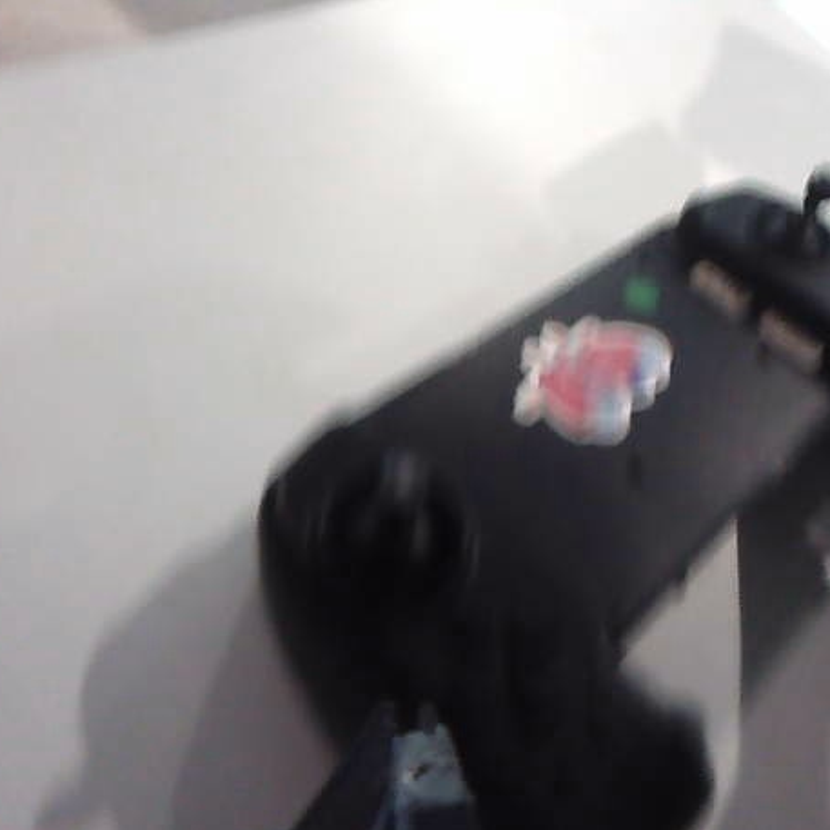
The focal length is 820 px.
How far must the fingertips go to be at the reddish sticker (centimetres)? Digits only.
13.8
The blurred dark knob closer than 5 cm to the fingertips?
no
